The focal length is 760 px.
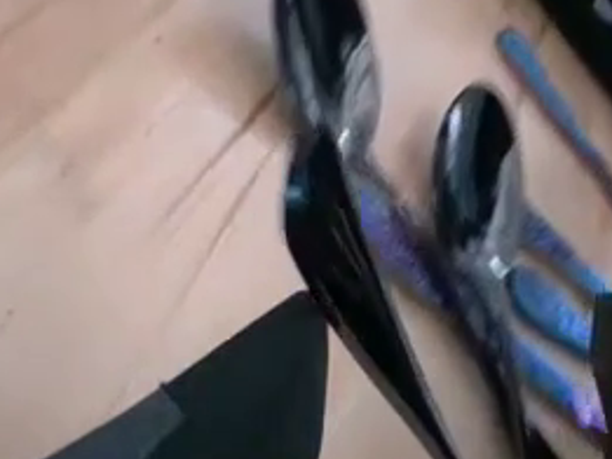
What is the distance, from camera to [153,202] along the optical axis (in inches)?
6.79

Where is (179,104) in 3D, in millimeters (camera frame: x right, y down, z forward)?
(-30, -30, 188)

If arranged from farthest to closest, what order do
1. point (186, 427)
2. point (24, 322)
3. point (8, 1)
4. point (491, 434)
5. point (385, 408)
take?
1. point (491, 434)
2. point (385, 408)
3. point (8, 1)
4. point (24, 322)
5. point (186, 427)

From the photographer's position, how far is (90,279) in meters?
0.156

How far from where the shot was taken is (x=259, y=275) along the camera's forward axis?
185 millimetres

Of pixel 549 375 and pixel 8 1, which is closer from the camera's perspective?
pixel 8 1

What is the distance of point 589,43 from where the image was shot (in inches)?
14.59

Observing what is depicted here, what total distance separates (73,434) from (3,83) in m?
0.070

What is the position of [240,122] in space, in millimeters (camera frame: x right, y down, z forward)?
(-16, -27, 199)

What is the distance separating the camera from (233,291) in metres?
0.179

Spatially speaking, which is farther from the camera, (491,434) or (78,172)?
(491,434)

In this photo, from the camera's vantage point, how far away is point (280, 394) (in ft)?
0.257

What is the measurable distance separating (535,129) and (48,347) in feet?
0.759

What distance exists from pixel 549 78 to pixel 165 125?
224 mm

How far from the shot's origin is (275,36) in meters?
0.220

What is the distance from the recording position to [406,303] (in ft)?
0.713

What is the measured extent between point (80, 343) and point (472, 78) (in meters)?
0.195

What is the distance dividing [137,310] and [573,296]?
0.602 feet

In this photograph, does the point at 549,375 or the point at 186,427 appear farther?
the point at 549,375

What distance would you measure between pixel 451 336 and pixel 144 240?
0.330 feet

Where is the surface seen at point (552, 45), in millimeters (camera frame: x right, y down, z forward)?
(121, -91, 362)

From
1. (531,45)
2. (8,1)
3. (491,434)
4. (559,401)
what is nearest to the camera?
(8,1)

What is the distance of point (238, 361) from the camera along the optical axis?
82 mm
